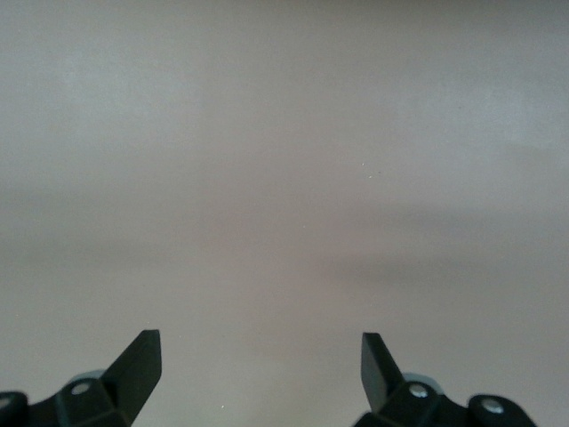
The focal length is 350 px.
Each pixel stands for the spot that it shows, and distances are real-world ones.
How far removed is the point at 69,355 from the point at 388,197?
59.2cm

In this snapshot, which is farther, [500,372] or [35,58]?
[500,372]

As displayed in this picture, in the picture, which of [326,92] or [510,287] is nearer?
[326,92]

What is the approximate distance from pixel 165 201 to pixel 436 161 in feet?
1.38

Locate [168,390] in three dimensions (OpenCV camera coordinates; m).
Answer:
(-0.207, 0.307, 0.598)

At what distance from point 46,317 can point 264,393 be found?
0.39 metres

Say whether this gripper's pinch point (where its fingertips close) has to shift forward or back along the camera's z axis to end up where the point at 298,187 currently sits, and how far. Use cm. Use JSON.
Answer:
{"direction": "forward", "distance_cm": 36.6}

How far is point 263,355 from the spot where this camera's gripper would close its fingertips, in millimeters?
461

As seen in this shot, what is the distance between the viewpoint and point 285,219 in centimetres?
54.0

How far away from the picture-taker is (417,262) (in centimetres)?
55.8

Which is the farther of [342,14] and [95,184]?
[95,184]

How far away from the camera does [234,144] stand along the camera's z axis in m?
0.52

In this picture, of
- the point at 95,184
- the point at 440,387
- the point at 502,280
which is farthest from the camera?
the point at 440,387

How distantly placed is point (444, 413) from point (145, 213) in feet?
1.68

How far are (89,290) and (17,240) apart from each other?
0.13 meters

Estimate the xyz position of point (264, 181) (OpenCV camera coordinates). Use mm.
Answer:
(-34, -50, 527)

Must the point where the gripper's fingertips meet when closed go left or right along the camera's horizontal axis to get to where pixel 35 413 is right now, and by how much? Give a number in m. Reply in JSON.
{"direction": "left", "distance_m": 0.064}

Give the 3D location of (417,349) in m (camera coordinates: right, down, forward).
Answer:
(0.225, 0.232, 0.590)

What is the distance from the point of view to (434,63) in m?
0.50

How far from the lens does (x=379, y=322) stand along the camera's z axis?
22.77 inches

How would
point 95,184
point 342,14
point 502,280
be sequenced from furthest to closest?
point 502,280
point 95,184
point 342,14

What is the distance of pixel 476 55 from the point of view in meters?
0.50

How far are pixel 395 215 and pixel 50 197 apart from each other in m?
0.54

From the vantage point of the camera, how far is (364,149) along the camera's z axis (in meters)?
0.52

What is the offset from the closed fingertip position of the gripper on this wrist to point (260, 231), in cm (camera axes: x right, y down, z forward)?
(-3.0, -3.3, 37.9)

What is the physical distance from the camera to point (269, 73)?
0.49 meters

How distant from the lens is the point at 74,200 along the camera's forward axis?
1.727 ft
